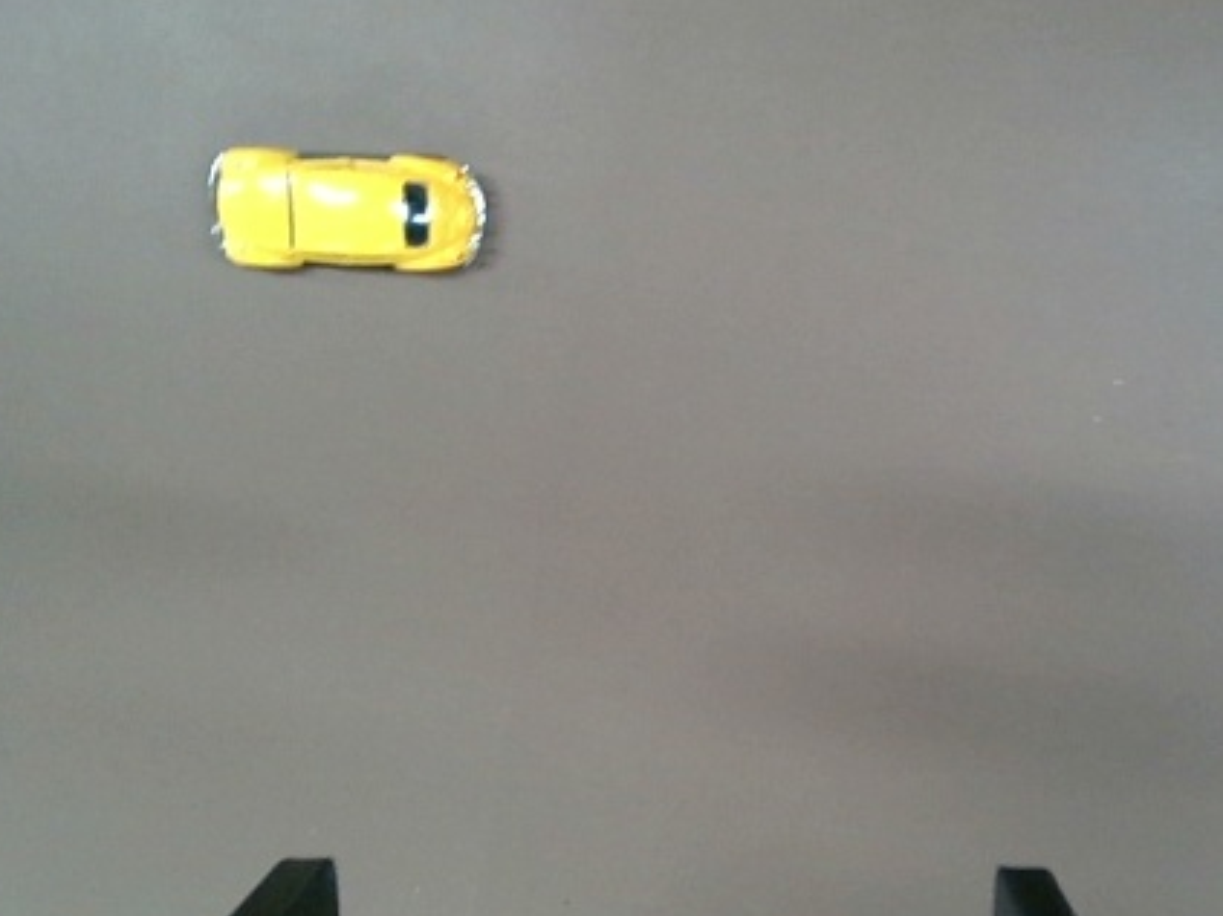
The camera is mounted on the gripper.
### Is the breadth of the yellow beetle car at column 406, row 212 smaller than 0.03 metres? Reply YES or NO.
NO.

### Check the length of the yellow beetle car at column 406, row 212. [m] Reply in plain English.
The estimate for the length of the yellow beetle car at column 406, row 212 is 0.109 metres.

